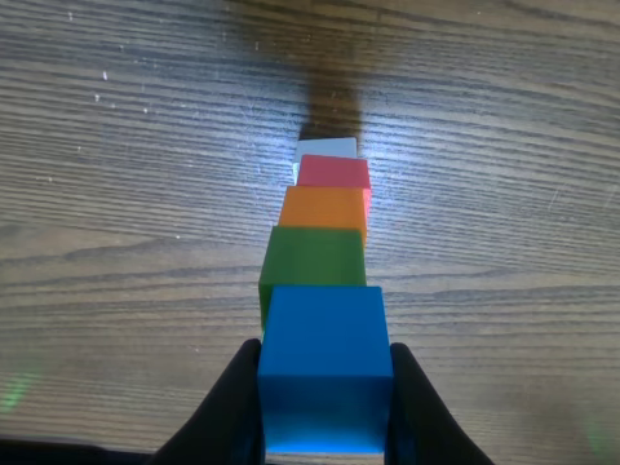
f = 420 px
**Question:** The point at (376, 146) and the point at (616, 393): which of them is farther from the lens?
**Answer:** the point at (616, 393)

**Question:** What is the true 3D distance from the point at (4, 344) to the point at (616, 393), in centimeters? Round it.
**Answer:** 40cm

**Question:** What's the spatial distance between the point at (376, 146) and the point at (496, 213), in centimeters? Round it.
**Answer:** 7cm

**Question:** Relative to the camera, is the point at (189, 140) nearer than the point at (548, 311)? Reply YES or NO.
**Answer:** YES

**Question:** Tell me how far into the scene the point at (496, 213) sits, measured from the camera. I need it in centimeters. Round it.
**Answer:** 20cm

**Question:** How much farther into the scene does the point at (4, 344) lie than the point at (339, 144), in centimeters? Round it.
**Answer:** 9cm

